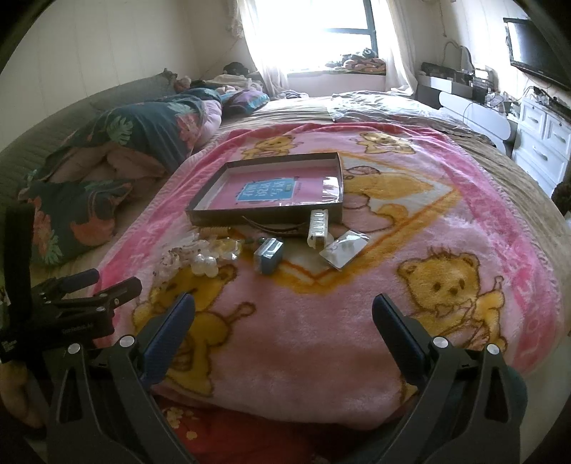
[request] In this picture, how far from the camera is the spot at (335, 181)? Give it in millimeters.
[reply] Approximately 457 millimeters.
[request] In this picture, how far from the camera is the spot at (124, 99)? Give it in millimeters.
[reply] Approximately 1118 millimeters.
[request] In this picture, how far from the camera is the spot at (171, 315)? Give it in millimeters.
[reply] Approximately 91 millimeters.
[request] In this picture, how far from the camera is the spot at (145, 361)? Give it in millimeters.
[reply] Approximately 62 millimeters.
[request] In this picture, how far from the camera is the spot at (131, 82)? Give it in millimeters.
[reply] Approximately 1216 millimeters.
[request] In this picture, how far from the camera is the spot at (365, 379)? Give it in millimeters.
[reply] Approximately 181 millimeters.
